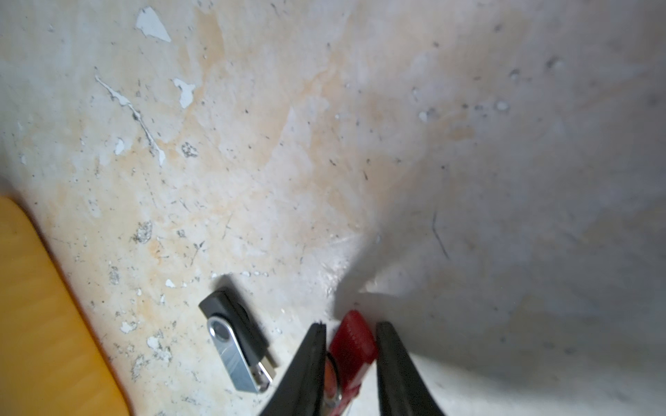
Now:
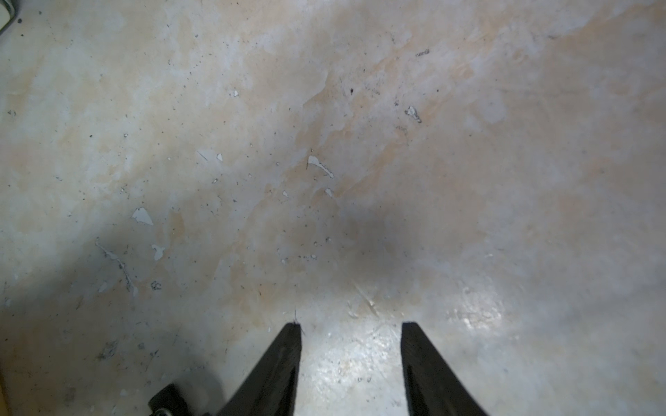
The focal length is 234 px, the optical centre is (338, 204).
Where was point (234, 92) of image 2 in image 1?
out of view
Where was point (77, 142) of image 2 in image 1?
out of view
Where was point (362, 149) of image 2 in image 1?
out of view
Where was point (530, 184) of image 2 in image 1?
out of view
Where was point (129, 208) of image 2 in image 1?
[129, 10]
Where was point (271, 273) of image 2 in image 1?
[395, 137]
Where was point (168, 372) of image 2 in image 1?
[220, 272]
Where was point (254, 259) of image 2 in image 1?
[360, 108]
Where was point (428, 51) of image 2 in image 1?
out of view
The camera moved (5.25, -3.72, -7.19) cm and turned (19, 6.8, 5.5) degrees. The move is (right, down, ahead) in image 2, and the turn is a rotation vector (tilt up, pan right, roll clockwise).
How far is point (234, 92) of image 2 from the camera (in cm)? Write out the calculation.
Match in image 1: out of view, so can't triangulate
Depth by eye ≈ 16.4 cm
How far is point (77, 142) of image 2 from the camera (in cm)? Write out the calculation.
Match in image 1: out of view, so can't triangulate
Depth by eye ≈ 19.5 cm
